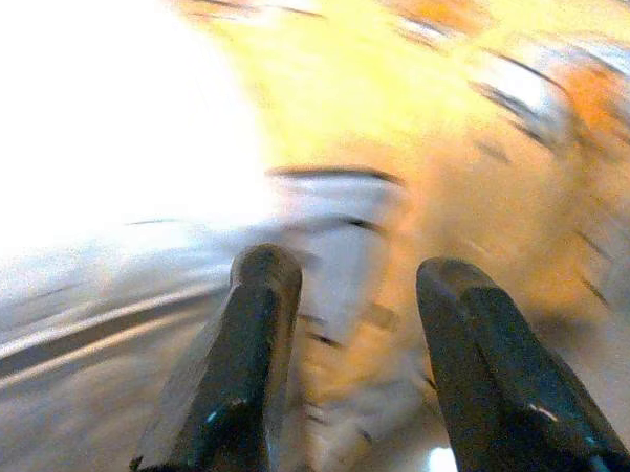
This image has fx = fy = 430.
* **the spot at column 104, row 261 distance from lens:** 27.8 cm
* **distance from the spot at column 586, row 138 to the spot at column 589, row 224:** 13.0 cm
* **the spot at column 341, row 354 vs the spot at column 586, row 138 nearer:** The spot at column 341, row 354
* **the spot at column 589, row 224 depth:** 53.5 cm
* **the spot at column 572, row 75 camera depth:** 47.5 cm
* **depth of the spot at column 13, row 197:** 27.9 cm
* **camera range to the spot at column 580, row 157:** 45.7 cm
